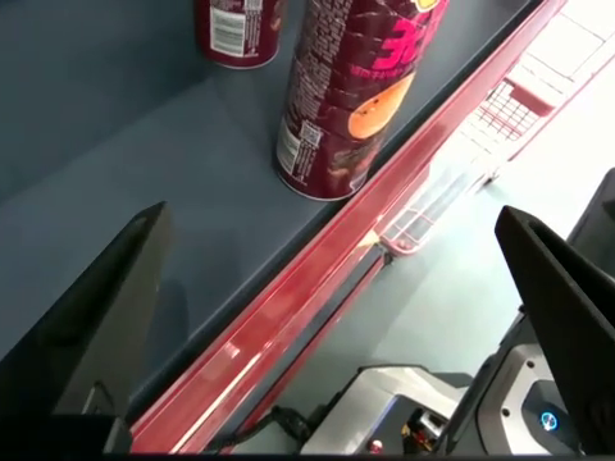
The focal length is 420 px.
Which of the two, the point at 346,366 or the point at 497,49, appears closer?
the point at 497,49

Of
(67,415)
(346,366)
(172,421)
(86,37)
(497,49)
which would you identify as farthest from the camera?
(346,366)

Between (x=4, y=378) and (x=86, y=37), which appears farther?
(x=86, y=37)

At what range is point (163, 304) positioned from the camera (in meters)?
0.228

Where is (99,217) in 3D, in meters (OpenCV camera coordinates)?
(-0.123, -0.008, 0.247)

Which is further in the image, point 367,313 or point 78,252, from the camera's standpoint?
point 367,313

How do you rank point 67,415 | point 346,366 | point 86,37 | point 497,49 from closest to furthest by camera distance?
point 67,415 < point 86,37 < point 497,49 < point 346,366

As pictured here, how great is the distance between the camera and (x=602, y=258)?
1.600 ft

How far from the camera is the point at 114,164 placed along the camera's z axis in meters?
0.266

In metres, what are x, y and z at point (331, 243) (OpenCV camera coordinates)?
(0.015, 0.009, 0.280)

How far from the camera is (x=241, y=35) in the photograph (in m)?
0.305

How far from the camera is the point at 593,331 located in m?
0.084

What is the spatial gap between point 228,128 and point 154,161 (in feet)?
0.186

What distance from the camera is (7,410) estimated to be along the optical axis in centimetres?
6.3

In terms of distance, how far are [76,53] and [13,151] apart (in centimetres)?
9.5

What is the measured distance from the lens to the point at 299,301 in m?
0.270

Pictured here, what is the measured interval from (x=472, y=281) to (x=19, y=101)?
4.544 feet

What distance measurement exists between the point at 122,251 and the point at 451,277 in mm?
1414

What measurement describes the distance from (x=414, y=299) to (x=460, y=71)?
1.036m

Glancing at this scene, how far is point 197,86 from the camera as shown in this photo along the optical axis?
12.23 inches

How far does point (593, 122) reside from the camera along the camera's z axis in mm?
1885

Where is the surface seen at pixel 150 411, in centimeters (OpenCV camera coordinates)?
(-7.6, 8.8, 20.1)

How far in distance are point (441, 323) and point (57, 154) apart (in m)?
1.238
